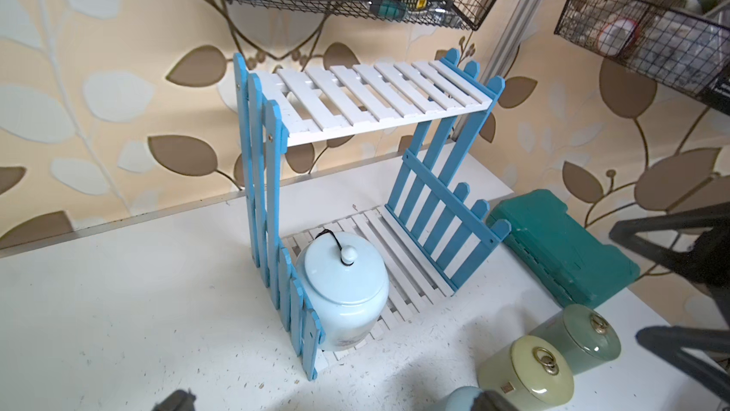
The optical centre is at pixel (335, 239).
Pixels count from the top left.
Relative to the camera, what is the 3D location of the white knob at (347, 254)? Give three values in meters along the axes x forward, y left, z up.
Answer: 0.326, -0.012, -0.014
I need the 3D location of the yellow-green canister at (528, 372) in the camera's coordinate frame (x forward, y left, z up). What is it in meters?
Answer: 0.352, -0.234, -0.151
